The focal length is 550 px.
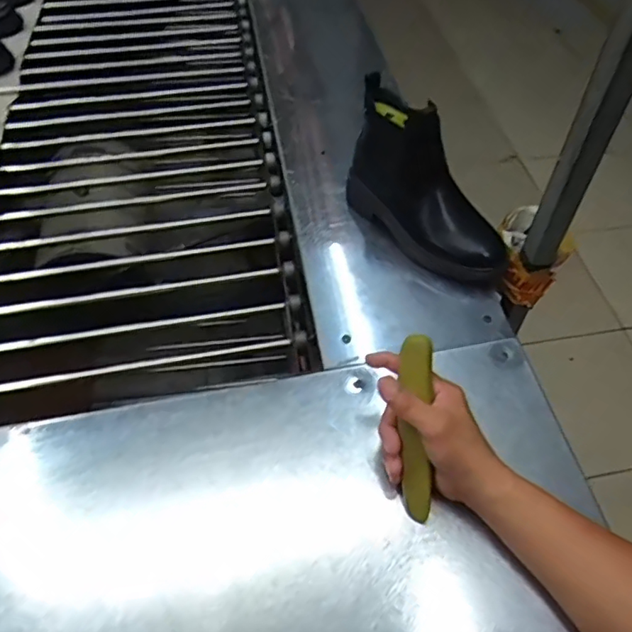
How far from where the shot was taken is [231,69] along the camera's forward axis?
1053 mm

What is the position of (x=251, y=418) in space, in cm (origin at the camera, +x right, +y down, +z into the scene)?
(-6.7, 10.7, 58.2)

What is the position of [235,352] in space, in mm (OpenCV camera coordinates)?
(-100, 45, 699)

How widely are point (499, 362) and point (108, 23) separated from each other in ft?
3.618

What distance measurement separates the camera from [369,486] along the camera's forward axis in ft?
1.747

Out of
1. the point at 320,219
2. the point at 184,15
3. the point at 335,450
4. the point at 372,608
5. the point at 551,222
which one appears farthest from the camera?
the point at 184,15

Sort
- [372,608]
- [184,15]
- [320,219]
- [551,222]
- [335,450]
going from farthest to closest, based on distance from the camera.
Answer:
[184,15]
[320,219]
[551,222]
[335,450]
[372,608]

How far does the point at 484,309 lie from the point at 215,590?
418mm

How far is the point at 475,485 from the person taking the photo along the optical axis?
464 mm

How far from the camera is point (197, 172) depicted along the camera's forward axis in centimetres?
92.8

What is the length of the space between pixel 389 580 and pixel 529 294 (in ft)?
1.296

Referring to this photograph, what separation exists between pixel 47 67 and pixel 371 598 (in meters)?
1.090

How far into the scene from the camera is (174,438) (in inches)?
22.34

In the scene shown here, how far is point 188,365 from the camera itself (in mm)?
701

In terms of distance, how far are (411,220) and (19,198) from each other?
60.9 centimetres

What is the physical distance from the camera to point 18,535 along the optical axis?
52.2cm

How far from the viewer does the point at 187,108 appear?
103.6 cm

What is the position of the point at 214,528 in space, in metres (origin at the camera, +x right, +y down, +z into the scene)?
(-0.094, 0.198, 0.521)

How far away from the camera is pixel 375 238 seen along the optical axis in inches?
28.74

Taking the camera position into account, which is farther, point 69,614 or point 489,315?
point 489,315

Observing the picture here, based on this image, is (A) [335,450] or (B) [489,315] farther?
(B) [489,315]

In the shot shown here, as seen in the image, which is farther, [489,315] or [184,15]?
[184,15]

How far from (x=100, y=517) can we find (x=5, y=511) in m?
0.088
